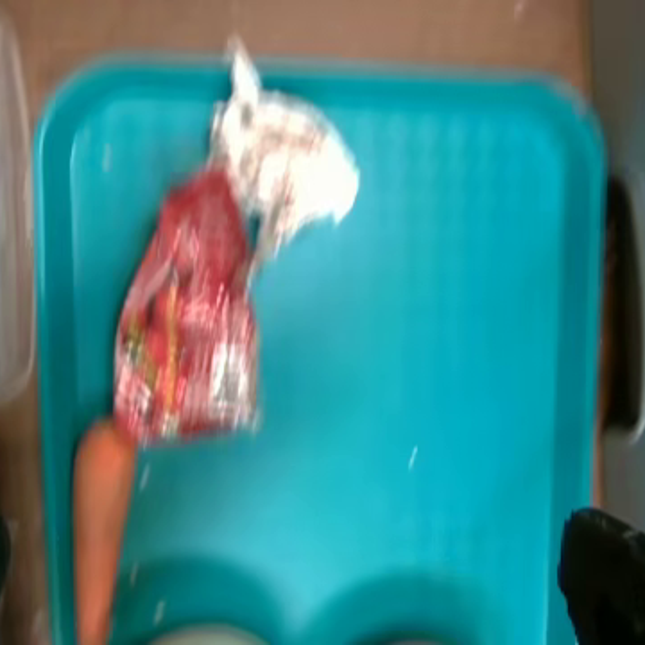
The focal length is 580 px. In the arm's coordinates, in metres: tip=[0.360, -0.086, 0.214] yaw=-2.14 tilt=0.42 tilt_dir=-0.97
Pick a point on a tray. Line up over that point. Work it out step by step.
Tray: at (350, 527)
Where the gripper would land: (217, 361)
Gap right in the picture ≈ 0.076 m
Gap up in the picture ≈ -0.100 m
Picture right, in the arm's axes = (cos(yaw), sin(yaw)) = (cos(-2.14), sin(-2.14)) = (-0.539, -0.842)
Picture up, in the arm's axes = (-sin(yaw), cos(yaw)) = (0.842, -0.539)
Move = gap right × picture right + gap up × picture up = 0.076 × (-0.539, -0.842) + (-0.100) × (0.842, -0.539) = (-0.125, -0.010) m
Goal = tip + move = (0.360, -0.086) + (-0.125, -0.010) = (0.235, -0.096) m
Distance to move = √((-0.125)² + (-0.010)²) = 0.125 m
Lined up to begin with (within 0.02 m)? 0.125 ≥ 0.02, so no
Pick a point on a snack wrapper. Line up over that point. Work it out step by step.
Snack wrapper: at (187, 328)
Where the gripper would land: (217, 361)
Gap right in the picture ≈ -0.015 m
Gap up in the picture ≈ 0.016 m
Picture right, in the arm's axes = (cos(yaw), sin(yaw)) = (cos(-2.14), sin(-2.14)) = (-0.539, -0.842)
Picture up, in the arm's axes = (-sin(yaw), cos(yaw)) = (0.842, -0.539)
Move = gap right × picture right + gap up × picture up = -0.015 × (-0.539, -0.842) + 0.016 × (0.842, -0.539) = (0.022, 0.004) m
Goal = tip + move = (0.360, -0.086) + (0.022, 0.004) = (0.382, -0.082) m
Distance to move = √(0.022² + 0.004²) = 0.022 m
Lined up to begin with (within 0.02 m)? 0.022 ≥ 0.02, so no
